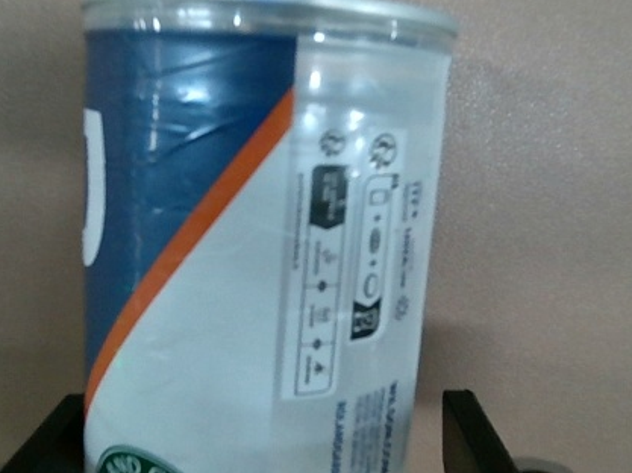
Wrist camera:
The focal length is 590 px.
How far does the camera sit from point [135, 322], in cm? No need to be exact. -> 10 centimetres
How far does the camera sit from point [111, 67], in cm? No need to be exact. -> 10 centimetres
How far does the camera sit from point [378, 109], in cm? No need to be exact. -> 10 centimetres
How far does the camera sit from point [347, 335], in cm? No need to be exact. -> 11 centimetres
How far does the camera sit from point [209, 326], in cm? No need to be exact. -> 10 centimetres
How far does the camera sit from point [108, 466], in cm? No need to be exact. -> 11 centimetres
